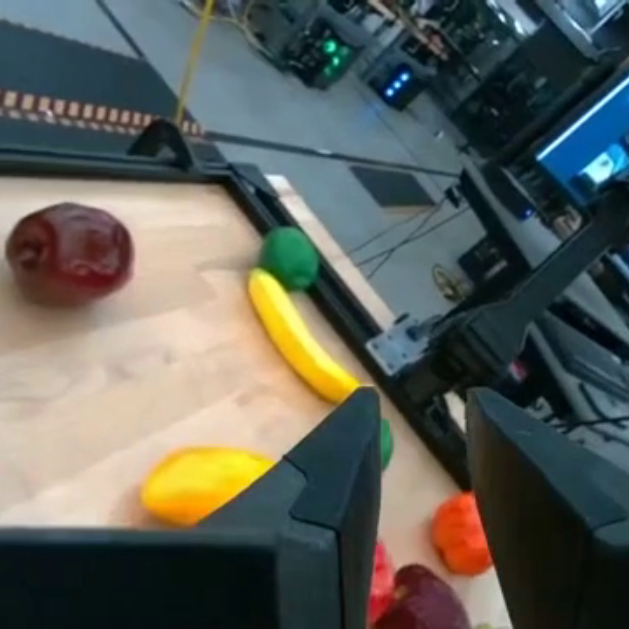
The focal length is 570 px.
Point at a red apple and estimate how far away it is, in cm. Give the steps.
Location: (69, 247)
Opposite edges: (52, 207), (89, 301)
Apparent size = sqrt((89 - 52)^2 + (301 - 207)^2) = 101 px
Physical size ≈ 6.8 cm
Distance from the camera = focal length * physical size / apparent size = 570 * 6.8 / 101 = 38.4 cm
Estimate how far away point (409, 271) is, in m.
3.567
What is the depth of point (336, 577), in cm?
6.1
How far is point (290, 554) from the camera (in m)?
0.041
